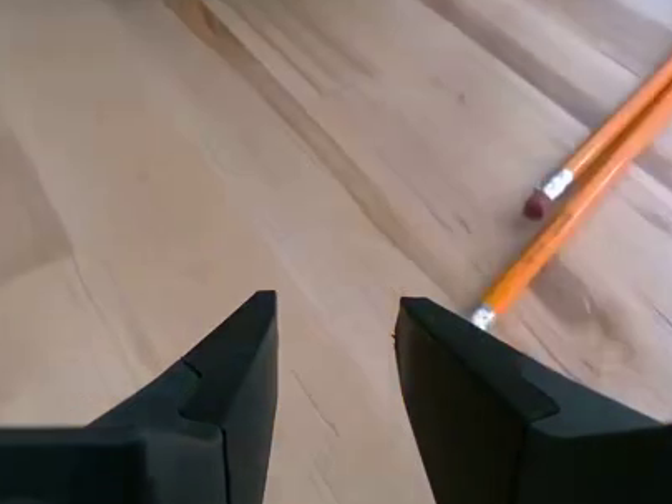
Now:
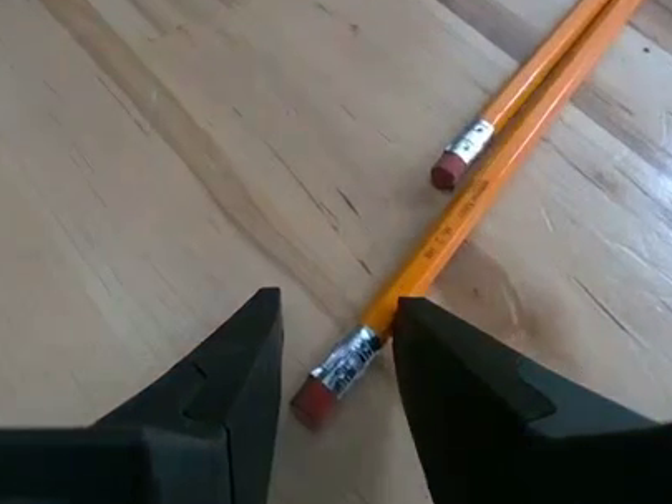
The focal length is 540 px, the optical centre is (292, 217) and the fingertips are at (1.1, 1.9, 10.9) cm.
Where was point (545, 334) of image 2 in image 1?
[613, 329]
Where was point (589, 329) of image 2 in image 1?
[649, 328]
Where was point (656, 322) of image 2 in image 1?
out of view
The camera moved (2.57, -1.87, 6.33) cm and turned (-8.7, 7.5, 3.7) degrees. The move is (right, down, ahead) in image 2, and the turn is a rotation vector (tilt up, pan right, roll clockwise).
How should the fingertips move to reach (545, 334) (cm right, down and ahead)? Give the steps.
Same point in image 1: (613, 329)
Lens distortion: small
With the camera's turn undone = (613, 329) rotated by (8.7, -7.5, -3.7) degrees = (523, 224)
Parallax in y = 224 - 334 = -110 px
Pixels from centre = 224 - 217 = 7 px
Depth = (focal length * move down - pixels from centre * move ahead) / parallax = (540 * (-1.87) - 7 * 6.33) / (-110) = (-1009.8 - 44.31) / (-110) = -1054.11 / (-110) = 9.6 cm
Right of the camera = (x - centre x) * depth / focal length = (545 - 292) * 9.6 / 540 = 4.5 cm
Down from the camera = (y - centre y) * depth / focal length = (334 - 217) * 9.6 / 540 = 2.1 cm
Offset = (right, down, depth) - fingertips = (4.5, 2.1, 9.6) - (1.1, 1.9, 10.9) = (3.4, 0.2, -1.3) cm
Between the fingers? maybe
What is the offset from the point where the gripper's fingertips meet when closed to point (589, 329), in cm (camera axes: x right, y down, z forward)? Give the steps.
Same point in image 1: (649, 328)
Lens distortion: small
With the camera's turn undone = (649, 328) rotated by (8.7, -7.5, -3.7) degrees = (554, 221)
Parallax in y = 221 - 329 = -108 px
Pixels from centre = 221 - 217 = 4 px
Depth = (focal length * move down - pixels from centre * move ahead) / parallax = (540 * (-1.87) - 4 * 6.33) / (-108) = (-1009.8 - 25.32) / (-108) = -1035.12 / (-108) = 9.6 cm
Right of the camera = (x - centre x) * depth / focal length = (589 - 292) * 9.6 / 540 = 5.3 cm
Down from the camera = (y - centre y) * depth / focal length = (329 - 217) * 9.6 / 540 = 2.0 cm
Offset = (right, down, depth) - fingertips = (5.3, 2.0, 9.6) - (1.1, 1.9, 10.9) = (4.2, 0.1, -1.3) cm
Between the fingers? maybe
